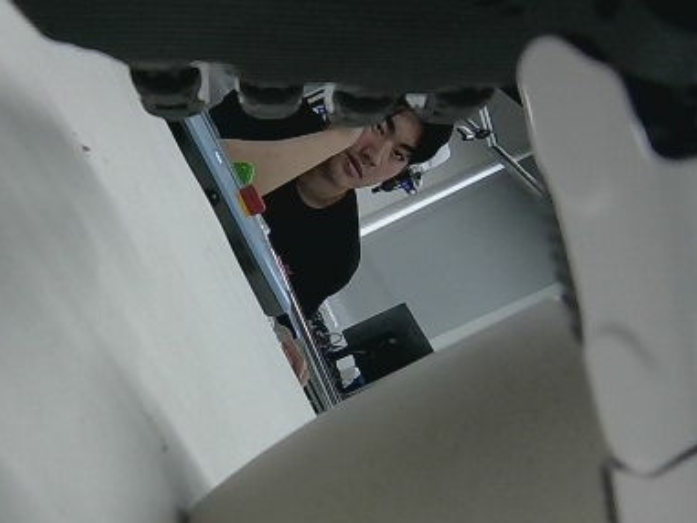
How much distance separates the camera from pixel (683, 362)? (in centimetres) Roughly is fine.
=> Roughly 8 centimetres.
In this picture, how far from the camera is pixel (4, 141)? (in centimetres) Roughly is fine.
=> I'd say 21 centimetres.
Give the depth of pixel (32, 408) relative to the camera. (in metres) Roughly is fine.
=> About 0.15 metres.
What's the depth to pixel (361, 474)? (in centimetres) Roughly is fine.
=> I'd estimate 19 centimetres.
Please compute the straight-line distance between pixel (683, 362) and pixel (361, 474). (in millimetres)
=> About 112 millimetres.
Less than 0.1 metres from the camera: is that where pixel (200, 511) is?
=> no
